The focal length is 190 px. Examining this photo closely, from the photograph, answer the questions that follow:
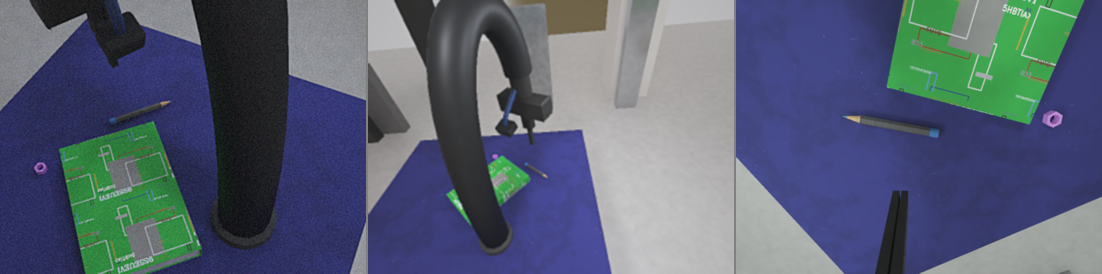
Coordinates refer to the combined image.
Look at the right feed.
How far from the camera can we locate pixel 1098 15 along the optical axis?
0.19 metres

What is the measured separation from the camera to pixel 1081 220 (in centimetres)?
109.7

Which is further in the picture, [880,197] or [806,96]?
[880,197]

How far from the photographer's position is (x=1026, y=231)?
1119 mm

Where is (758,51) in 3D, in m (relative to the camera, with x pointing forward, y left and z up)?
(0.198, 0.168, 0.090)

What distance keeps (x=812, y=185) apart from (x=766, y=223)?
3.937 ft

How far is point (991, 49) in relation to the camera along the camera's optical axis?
0.18 m

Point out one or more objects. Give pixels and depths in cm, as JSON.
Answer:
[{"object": "nut", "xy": [1055, 120], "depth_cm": 21.9}, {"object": "pencil", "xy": [895, 125], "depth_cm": 21.3}]

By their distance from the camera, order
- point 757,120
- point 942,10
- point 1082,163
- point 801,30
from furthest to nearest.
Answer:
point 1082,163 > point 757,120 > point 801,30 > point 942,10

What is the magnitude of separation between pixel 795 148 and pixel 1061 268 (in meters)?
1.66

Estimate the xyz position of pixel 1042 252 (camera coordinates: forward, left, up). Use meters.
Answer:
(1.166, -0.761, -0.711)

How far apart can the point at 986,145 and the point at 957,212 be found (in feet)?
0.34

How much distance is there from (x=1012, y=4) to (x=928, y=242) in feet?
0.99

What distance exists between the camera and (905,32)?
0.562 feet

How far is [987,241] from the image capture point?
276mm

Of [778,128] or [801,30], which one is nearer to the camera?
[801,30]

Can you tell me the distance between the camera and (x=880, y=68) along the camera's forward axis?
204 mm

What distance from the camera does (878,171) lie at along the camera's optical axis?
0.24 meters
